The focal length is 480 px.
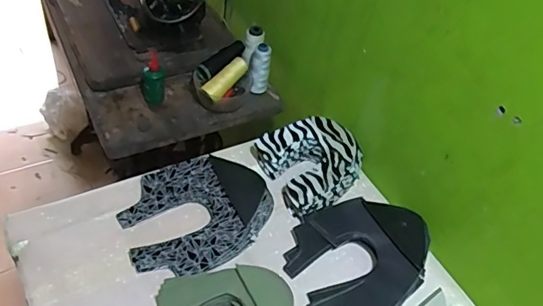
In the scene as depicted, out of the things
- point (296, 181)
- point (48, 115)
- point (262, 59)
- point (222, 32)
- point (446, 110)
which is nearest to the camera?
point (446, 110)

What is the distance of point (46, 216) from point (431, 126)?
62.0cm

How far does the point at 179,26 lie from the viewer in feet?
3.370

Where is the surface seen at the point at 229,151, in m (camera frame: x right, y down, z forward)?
(-0.080, -0.004, 0.905)

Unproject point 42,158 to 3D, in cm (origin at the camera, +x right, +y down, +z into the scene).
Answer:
(-84.3, 2.2, 170.3)

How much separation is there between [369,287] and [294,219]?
0.161 metres

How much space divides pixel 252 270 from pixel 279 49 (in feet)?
1.728

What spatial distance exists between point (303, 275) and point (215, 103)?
38.8 cm

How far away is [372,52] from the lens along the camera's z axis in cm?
80.5

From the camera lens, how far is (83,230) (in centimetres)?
74.6

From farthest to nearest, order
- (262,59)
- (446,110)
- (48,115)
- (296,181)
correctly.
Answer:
(48,115) → (262,59) → (296,181) → (446,110)

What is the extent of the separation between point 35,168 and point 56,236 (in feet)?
3.524

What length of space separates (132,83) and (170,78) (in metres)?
0.081

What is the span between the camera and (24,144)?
172.7 centimetres

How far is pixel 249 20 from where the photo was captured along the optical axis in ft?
3.622

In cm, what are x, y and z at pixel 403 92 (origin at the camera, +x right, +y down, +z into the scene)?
(21.3, -9.9, 78.2)

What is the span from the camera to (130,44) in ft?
3.378

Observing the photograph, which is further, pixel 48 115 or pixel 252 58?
pixel 48 115

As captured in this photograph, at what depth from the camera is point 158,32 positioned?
3.347 feet

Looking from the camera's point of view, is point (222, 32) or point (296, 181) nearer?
point (296, 181)

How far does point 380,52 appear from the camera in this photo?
2.601ft

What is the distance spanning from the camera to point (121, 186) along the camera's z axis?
31.34 inches

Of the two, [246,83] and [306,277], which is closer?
[306,277]
